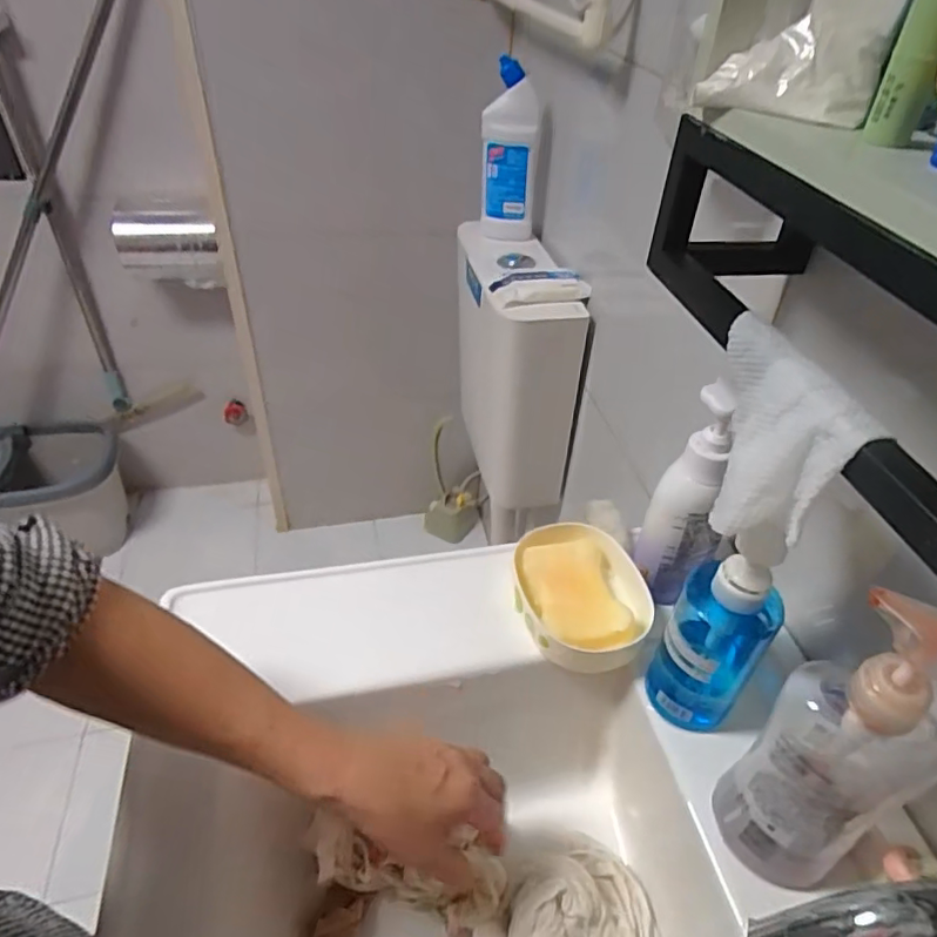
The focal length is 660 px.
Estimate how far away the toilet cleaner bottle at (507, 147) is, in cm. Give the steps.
Edge pixels: (516, 60), (501, 239)
True span: about 27.8 cm
Apparent span = sqrt((516 - 501)^2 + (239 - 60)^2) = 180 px
Distance from the camera = focal length * true span / apparent span = 660 * 27.8 / 180 = 101.9 cm
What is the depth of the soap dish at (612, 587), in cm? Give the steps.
Edge pixels: (583, 524), (583, 673)
True span: about 13.0 cm
Apparent span = 673 - 524 = 149 px
Distance from the camera = focal length * true span / apparent span = 660 * 13.0 / 149 = 57.6 cm
